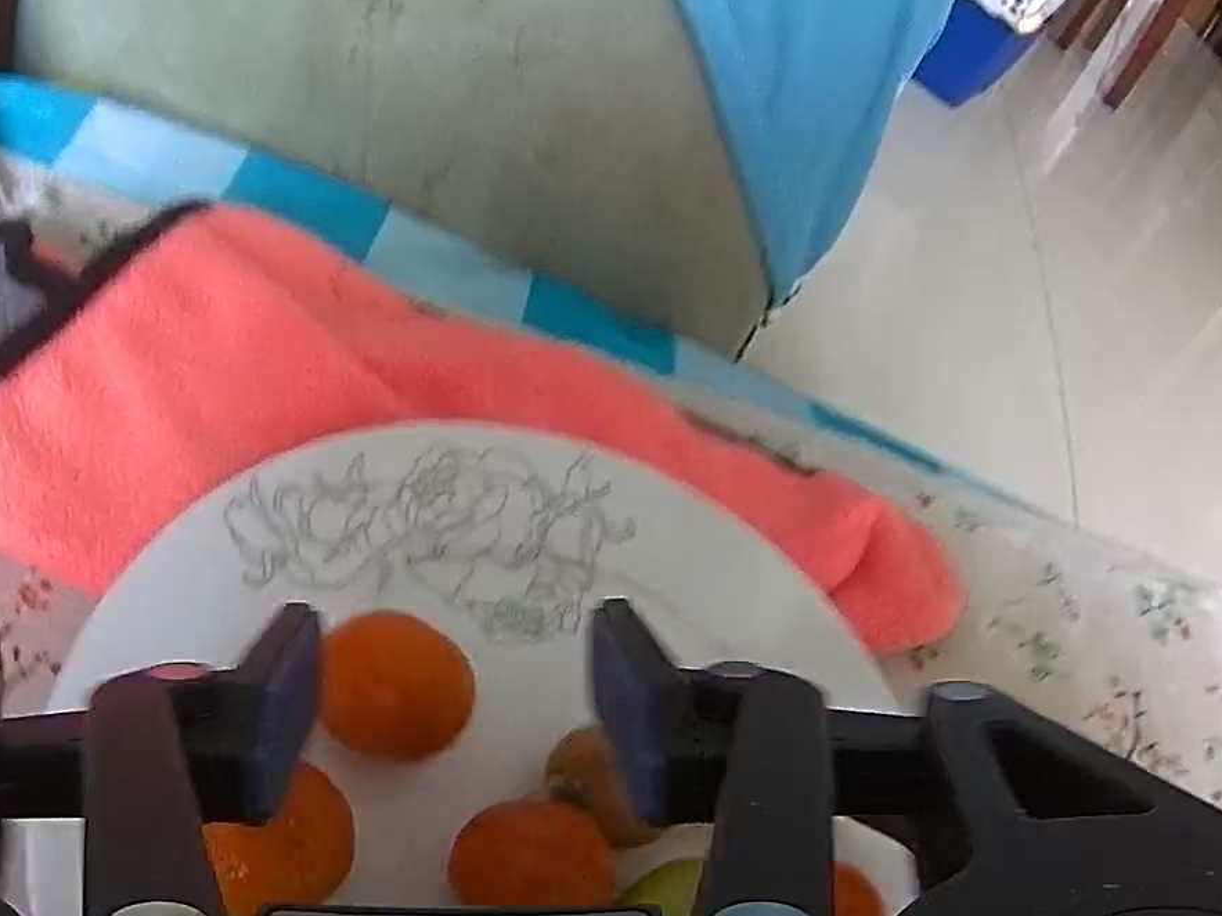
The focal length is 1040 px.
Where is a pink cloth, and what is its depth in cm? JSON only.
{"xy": [234, 342], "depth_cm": 24.7}
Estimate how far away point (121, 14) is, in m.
0.357
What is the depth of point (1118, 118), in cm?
205.4
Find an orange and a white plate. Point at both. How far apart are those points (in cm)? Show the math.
Orange: pixel (395, 680), depth ≈ 20.0 cm
White plate: pixel (496, 536), depth ≈ 24.5 cm
Offset across the image ≈ 3.1 cm
Depth offset = 24.5 - 20.0 = 4.5 cm
Distance = sqrt(offset across the image^2 + depth offset^2) = sqrt(3.1^2 + 4.5^2) = 5.5 cm
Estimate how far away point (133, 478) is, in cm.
21.9
